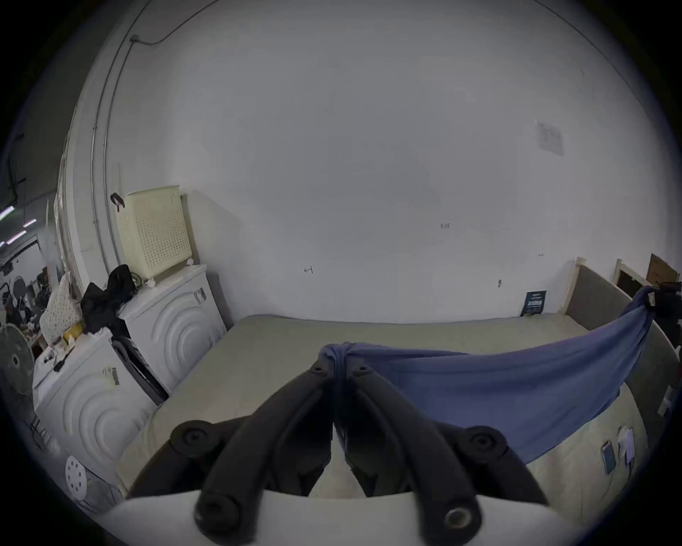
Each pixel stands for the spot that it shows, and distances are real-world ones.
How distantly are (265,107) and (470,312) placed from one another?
1.450 meters

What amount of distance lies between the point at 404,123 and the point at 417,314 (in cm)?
89.2

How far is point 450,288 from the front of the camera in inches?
34.75

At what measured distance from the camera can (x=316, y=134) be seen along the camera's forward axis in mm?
727

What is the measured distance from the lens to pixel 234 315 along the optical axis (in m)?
1.206

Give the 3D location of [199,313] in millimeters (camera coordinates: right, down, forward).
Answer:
(-770, 213, 902)

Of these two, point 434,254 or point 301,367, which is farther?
point 434,254

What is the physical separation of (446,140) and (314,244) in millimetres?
749

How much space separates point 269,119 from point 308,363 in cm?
109.4

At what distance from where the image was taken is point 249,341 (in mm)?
880

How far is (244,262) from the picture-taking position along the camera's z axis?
3.388 ft

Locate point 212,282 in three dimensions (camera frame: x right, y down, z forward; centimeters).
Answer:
(-84.0, 5.3, 113.7)

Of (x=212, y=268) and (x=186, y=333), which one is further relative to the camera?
(x=212, y=268)

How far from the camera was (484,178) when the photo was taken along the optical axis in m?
0.667

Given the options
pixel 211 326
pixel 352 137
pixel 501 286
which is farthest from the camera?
pixel 211 326

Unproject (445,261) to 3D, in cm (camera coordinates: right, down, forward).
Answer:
(47.2, -5.9, 84.1)

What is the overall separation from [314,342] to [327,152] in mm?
838

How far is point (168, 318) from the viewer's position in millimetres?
696

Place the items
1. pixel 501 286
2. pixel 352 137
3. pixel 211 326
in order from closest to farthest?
pixel 352 137, pixel 501 286, pixel 211 326

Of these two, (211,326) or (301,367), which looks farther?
(211,326)

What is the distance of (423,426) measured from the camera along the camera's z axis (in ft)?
0.169

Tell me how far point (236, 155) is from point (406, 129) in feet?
2.647

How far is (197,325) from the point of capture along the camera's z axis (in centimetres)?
88.1
